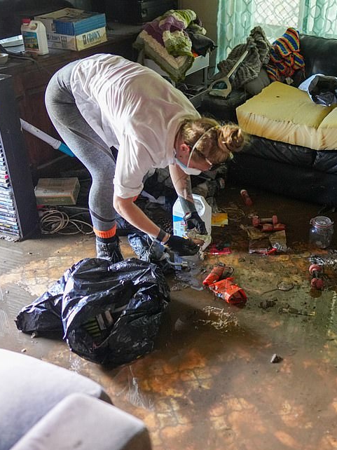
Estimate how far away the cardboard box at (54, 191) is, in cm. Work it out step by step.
Edges: (33, 190), (80, 189)
Physical size ≈ 26.1 cm
Size in pixels = √((80 − 33)² + (190 − 189)²) = 47 px
Focal length ≈ 500 px
Distance = focal length × physical size / size in pixels = 500 × 26.1 / 47 = 277.7 cm
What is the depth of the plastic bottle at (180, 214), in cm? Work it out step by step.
Edges: (178, 198), (178, 235)
Physical size ≈ 19.3 cm
Size in pixels = 235 − 198 = 37 px
Distance = focal length × physical size / size in pixels = 500 × 19.3 / 37 = 260.8 cm
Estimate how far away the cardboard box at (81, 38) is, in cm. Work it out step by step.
Edges: (48, 43), (107, 37)
Physical size ≈ 34.6 cm
Size in pixels = √((107 − 48)² + (43 − 37)²) = 59 px
Distance = focal length × physical size / size in pixels = 500 × 34.6 / 59 = 293.2 cm
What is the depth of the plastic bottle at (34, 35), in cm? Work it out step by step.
Edges: (31, 19), (37, 55)
Physical size ≈ 19.4 cm
Size in pixels = √((37 − 31)² + (55 − 19)²) = 36 px
Distance = focal length × physical size / size in pixels = 500 × 19.4 / 36 = 269.4 cm
